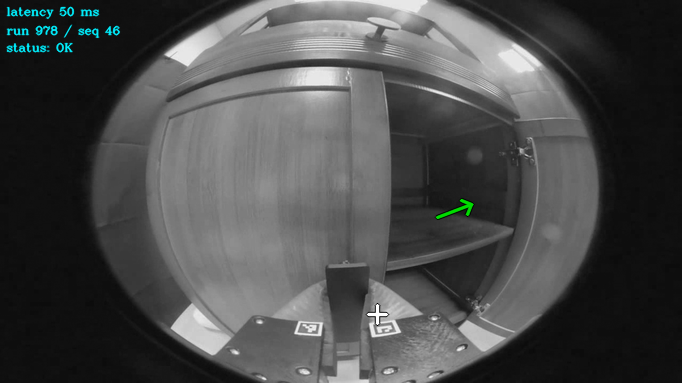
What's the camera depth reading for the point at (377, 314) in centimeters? approx. 7.3 centimetres
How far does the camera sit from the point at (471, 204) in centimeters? approx. 31.3 centimetres
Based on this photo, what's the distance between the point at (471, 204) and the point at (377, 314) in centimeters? approx. 37.8 centimetres
